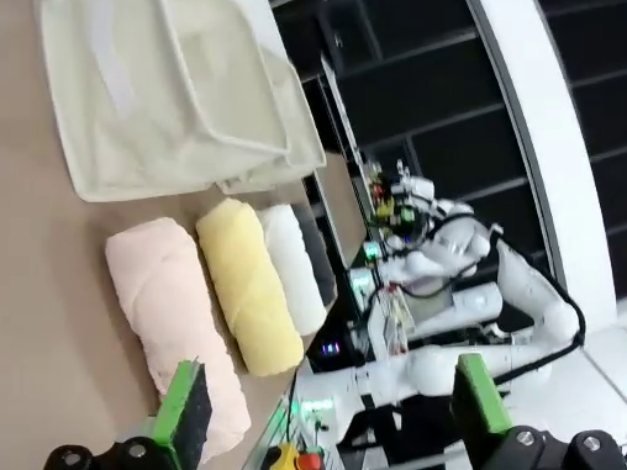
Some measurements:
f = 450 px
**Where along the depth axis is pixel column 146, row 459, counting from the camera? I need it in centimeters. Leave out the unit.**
9.2

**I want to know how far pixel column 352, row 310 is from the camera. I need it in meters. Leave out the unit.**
2.027

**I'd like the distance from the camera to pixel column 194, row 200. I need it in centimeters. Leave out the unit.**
57.2

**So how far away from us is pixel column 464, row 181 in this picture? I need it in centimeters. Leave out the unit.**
406.0

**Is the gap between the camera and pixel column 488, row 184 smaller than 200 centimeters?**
no

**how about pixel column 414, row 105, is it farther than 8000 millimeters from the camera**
no

